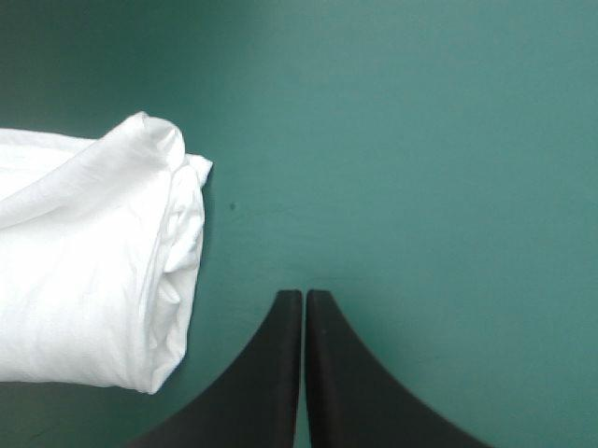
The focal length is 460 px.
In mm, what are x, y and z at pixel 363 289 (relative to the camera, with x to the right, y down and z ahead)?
(40, 53, 280)

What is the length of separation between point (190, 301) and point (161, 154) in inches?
3.92

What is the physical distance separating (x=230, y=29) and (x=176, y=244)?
0.517ft

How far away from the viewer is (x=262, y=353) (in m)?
0.086

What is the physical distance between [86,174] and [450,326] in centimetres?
24.5

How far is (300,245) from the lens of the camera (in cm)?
28.9

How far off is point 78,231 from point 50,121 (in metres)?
0.092

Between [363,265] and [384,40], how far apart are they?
0.512 ft

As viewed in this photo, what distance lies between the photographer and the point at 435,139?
29.9 cm

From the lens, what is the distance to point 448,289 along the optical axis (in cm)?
27.5

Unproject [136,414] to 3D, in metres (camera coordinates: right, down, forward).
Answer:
(-0.095, 0.125, 0.273)

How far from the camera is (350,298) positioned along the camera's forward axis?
0.279 meters

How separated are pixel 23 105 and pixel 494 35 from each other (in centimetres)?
33.0

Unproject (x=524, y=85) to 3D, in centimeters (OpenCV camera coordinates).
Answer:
(14.8, -7.6, 30.4)

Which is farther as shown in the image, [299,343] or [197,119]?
[197,119]

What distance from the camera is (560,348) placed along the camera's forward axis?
0.261 metres

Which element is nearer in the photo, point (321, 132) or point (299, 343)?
point (299, 343)

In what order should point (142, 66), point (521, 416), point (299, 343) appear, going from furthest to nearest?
point (142, 66) > point (521, 416) > point (299, 343)

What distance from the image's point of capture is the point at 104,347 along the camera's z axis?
0.906 feet

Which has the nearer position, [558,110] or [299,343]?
[299,343]

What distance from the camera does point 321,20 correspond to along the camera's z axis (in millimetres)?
327

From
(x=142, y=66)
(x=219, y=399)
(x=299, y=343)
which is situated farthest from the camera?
(x=142, y=66)

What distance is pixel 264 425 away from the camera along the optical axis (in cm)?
6.4
